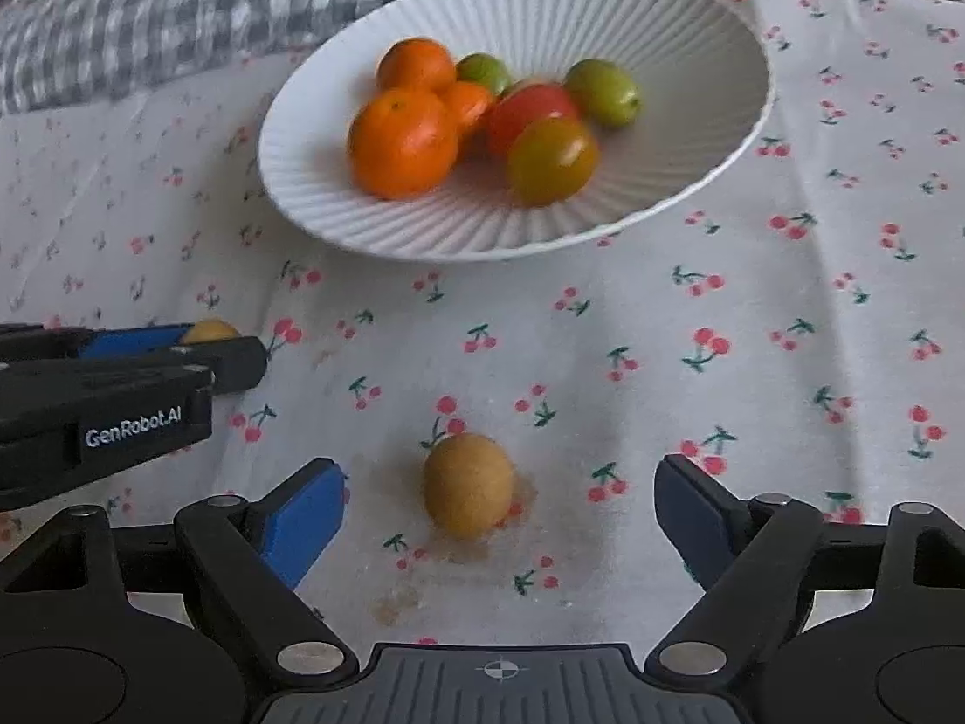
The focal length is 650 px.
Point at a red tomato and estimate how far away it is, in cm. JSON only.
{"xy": [543, 99], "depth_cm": 24.4}
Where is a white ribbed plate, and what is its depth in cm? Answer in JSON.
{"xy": [699, 68], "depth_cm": 25.9}
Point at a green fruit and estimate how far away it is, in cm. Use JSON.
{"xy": [606, 95], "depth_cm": 25.2}
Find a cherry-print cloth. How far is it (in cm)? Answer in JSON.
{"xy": [936, 288], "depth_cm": 20.0}
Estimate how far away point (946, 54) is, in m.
0.27
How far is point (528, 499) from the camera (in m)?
0.19
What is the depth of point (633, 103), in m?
0.25
